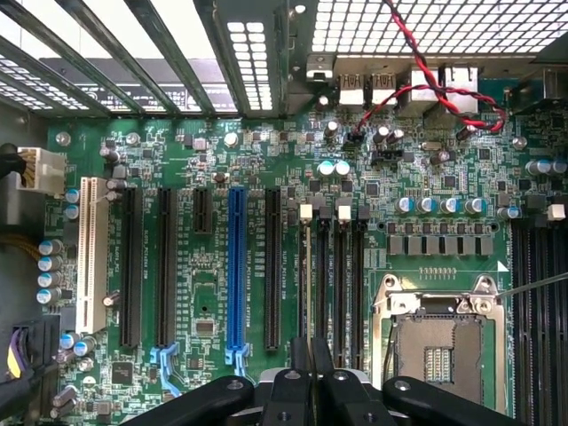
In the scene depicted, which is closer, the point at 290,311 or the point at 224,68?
the point at 224,68

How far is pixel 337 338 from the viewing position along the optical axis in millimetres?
200

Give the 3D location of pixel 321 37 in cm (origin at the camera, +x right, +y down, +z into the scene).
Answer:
(1.8, -8.2, 15.8)

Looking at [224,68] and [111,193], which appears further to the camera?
[111,193]

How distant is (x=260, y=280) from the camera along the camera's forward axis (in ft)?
0.67

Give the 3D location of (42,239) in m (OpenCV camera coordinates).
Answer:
(-0.141, 0.013, 0.203)

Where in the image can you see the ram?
(309, 292)

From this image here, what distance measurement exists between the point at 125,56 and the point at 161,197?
0.08 meters

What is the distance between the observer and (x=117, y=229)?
204 mm

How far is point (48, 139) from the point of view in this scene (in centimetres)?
20.6

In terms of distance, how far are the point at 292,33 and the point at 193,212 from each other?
0.11m

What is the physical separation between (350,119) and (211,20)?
114 mm

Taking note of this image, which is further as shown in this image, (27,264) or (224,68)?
(27,264)

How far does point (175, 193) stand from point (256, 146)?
0.05 meters

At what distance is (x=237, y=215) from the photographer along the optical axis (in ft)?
0.65

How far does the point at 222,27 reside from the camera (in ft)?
0.38

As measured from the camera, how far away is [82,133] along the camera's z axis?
0.21 m

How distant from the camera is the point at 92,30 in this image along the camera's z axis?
0.392 feet
